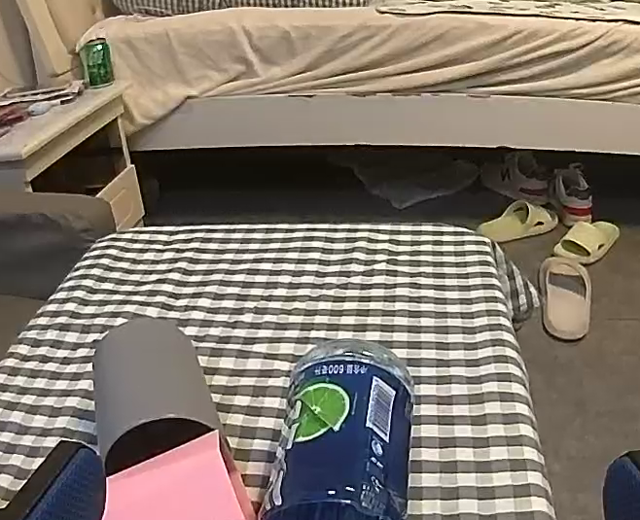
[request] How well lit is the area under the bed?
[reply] It is dark and shadowy under the bed.
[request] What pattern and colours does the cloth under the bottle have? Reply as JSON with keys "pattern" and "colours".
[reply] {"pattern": "checked", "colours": ["grey", "white"]}
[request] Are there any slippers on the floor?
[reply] Yes, there are.
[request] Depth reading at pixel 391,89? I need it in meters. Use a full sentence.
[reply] Pixel 391,89 lies at roughly 1.44 meters from the camera.
